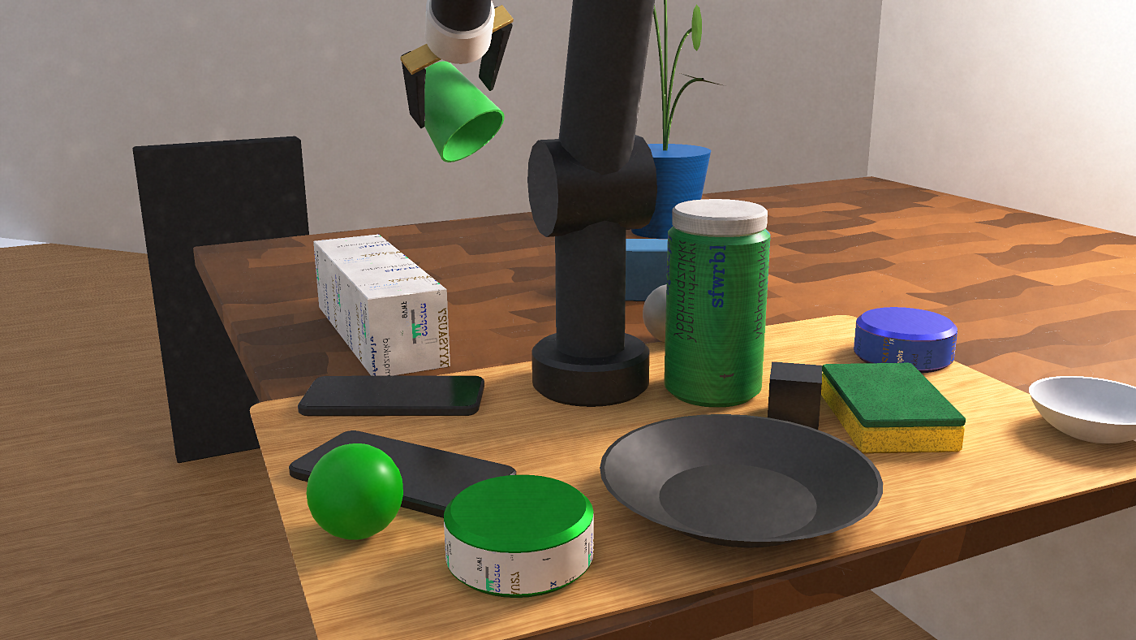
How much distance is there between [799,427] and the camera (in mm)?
698

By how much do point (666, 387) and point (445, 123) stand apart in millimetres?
488

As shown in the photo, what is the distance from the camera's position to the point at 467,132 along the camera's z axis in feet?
4.025

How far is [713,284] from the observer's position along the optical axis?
75.7cm

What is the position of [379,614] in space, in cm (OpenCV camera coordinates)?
(-10.0, 15.6, 53.3)

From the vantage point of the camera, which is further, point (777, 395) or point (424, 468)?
point (777, 395)

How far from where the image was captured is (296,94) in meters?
3.927

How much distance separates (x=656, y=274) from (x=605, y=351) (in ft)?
0.908

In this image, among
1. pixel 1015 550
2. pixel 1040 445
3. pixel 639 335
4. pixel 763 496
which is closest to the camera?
pixel 763 496

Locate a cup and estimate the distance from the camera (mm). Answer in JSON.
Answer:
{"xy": [455, 110], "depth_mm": 1146}

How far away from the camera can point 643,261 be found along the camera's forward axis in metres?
1.058

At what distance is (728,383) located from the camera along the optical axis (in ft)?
2.563

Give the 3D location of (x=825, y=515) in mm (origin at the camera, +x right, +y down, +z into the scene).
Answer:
(157, 119, 615)

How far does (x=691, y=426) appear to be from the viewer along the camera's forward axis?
709mm

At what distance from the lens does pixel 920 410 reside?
719 millimetres

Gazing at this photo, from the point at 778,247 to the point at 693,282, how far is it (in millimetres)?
561

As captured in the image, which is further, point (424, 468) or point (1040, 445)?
point (1040, 445)

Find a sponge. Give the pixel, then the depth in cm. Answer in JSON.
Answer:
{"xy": [892, 408], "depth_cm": 72.2}

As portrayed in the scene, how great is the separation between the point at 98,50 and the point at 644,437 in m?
4.247
